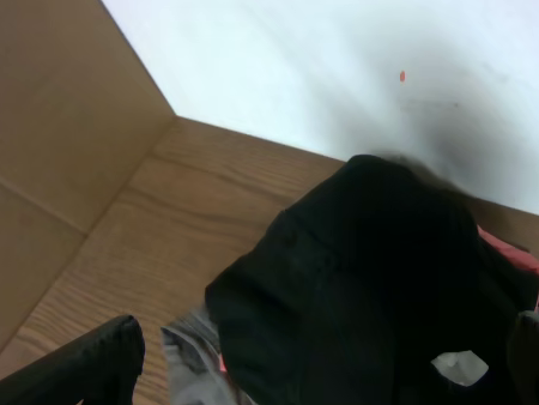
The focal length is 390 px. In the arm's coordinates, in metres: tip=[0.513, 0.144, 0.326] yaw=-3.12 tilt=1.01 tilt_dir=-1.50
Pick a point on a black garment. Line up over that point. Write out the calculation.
Black garment: at (373, 286)
Where the gripper would land: (347, 396)
Gap right in the picture ≈ 0.020 m
Gap up in the picture ≈ 0.074 m
Picture right, in the arm's axes = (cos(yaw), sin(yaw)) = (cos(-3.12), sin(-3.12)) = (-1.000, -0.022)
Picture up, in the arm's axes = (-sin(yaw), cos(yaw)) = (0.022, -1.000)
Move = gap right × picture right + gap up × picture up = 0.020 × (-1.000, -0.022) + 0.074 × (0.022, -1.000) = (-0.018, -0.074) m
New position = tip + move = (0.513, 0.144) + (-0.018, -0.074) = (0.495, 0.070) m
Length of the move = √((-0.018)² + (-0.074)²) = 0.076 m
Lined up before the move (within 0.02 m)? 0.076 ≥ 0.02, so no
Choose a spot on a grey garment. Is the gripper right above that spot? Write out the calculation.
Grey garment: at (205, 392)
Where the gripper would land: (347, 396)
Gap right in the picture ≈ -0.114 m
Gap up in the picture ≈ 0.007 m
Picture right, in the arm's axes = (cos(yaw), sin(yaw)) = (cos(-3.12), sin(-3.12)) = (-1.000, -0.022)
Picture up, in the arm's axes = (-sin(yaw), cos(yaw)) = (0.022, -1.000)
Move = gap right × picture right + gap up × picture up = -0.114 × (-1.000, -0.022) + 0.007 × (0.022, -1.000) = (0.114, -0.004) m
New position = tip + move = (0.513, 0.144) + (0.114, -0.004) = (0.627, 0.140) m
Length of the move = √(0.114² + (-0.004)²) = 0.114 m
Lined up (within 0.02 m)? 0.114 ≥ 0.02, so no
